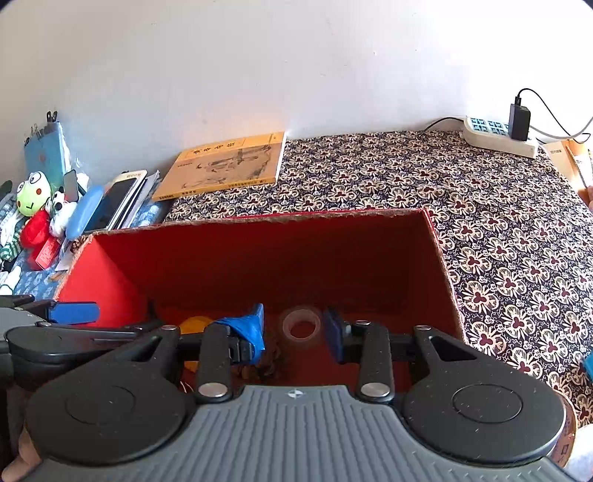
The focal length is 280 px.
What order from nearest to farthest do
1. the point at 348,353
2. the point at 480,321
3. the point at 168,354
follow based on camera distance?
the point at 168,354
the point at 348,353
the point at 480,321

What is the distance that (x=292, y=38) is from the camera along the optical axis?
1.361 ft

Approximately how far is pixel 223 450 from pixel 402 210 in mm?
165

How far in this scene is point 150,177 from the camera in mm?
581

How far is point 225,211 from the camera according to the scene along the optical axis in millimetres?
416

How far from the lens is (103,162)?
616 mm

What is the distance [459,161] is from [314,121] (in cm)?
30.1

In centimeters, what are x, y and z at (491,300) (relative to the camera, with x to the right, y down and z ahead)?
(20.6, 6.0, 23.5)

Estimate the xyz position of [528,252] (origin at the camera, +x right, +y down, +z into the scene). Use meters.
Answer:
(0.295, 0.012, 0.260)

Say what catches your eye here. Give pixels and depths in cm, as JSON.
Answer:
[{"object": "tape roll", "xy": [300, 328], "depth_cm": 25.1}]

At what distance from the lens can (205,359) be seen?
6.7cm

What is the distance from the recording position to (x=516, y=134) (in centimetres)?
37.4

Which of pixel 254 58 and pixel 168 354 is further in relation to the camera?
pixel 254 58

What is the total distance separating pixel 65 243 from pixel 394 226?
2.109ft

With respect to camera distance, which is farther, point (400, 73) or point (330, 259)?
point (400, 73)

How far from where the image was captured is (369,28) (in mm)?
385

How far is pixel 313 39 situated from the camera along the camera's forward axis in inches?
16.31

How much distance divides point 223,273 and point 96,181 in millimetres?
720
